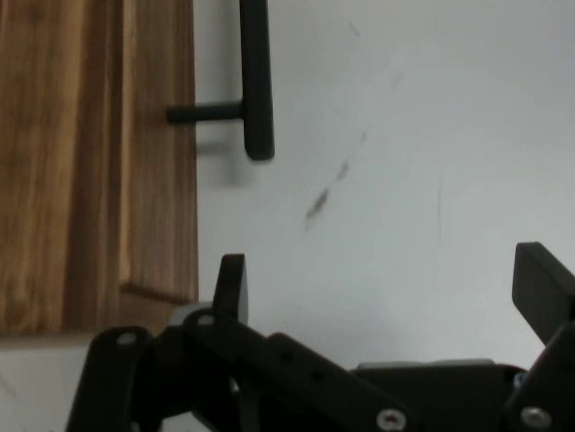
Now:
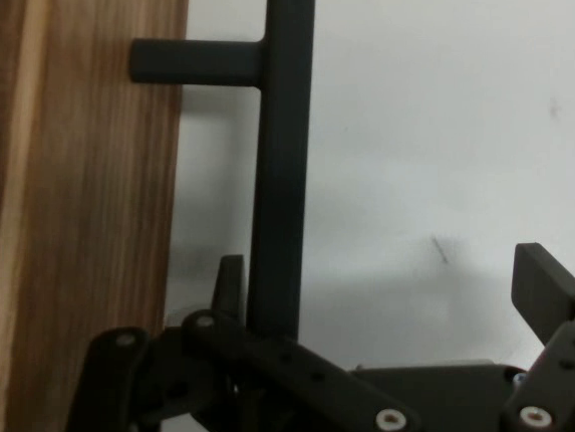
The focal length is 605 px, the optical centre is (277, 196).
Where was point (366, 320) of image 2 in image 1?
[313, 76]
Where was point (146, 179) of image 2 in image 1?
out of view
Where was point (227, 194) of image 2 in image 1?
[225, 22]
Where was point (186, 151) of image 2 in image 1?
[198, 2]
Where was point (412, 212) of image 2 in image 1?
[334, 16]
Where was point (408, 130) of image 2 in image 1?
out of view
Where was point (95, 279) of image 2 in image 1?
[162, 11]
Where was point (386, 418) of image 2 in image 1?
on the gripper
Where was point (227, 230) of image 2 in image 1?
[227, 41]
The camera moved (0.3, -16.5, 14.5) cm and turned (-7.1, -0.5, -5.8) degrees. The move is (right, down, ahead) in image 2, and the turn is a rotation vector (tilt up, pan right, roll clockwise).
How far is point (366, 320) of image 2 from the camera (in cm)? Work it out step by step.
Match in image 1: (313, 76)
Lens distortion: small
Without the rotation = (313, 76) rotated by (7.1, 0.5, 5.8) degrees = (336, 0)
Parallax in y = 0 − 320 = -320 px
Pixels from centre = 0 − 196 = -196 px
Depth = (focal length × move down − pixels from centre × move ahead) / parallax = (605 × (-16.5) − (-196) × 14.5) / (-320) = (-9982.5 − (-2842)) / (-320) = -7140.5 / (-320) = 22.3 cm
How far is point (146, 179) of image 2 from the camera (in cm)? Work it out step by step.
Match in image 1: out of view, so can't triangulate
Depth ≈ 20.2 cm
